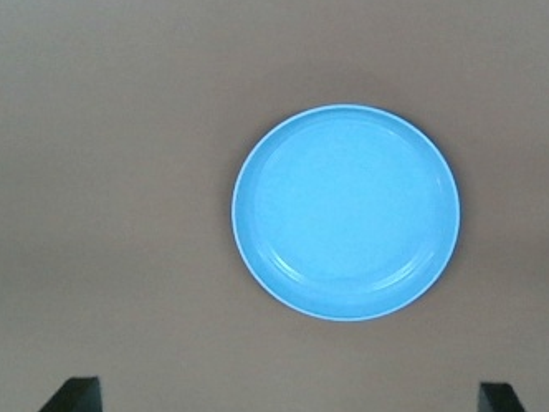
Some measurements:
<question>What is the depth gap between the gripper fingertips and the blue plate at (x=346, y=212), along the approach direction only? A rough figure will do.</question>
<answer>417 mm.</answer>
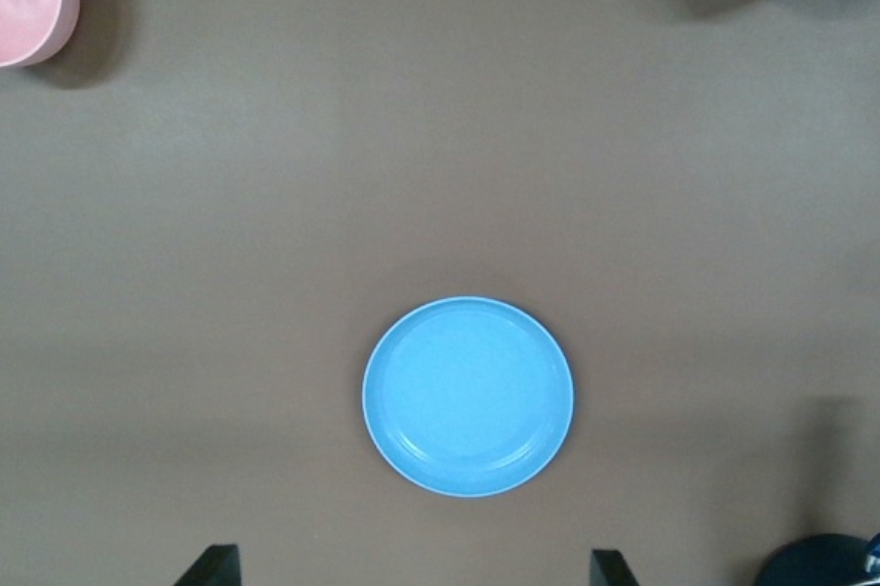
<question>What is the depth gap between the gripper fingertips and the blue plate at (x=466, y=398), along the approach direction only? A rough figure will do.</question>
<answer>417 mm.</answer>
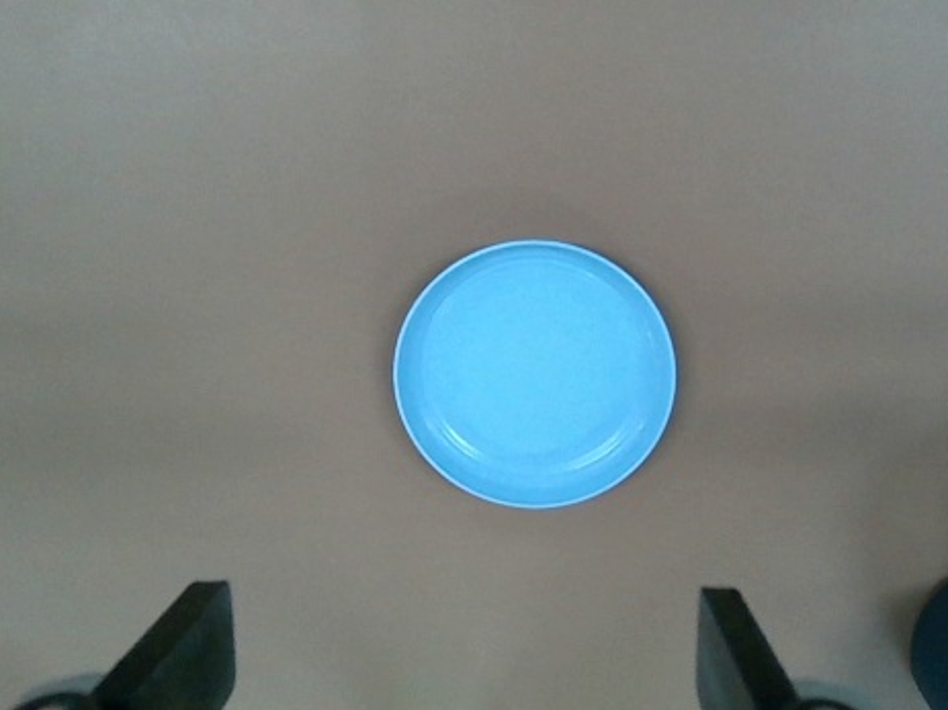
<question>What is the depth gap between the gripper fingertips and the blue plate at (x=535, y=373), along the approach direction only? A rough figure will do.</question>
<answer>416 mm.</answer>
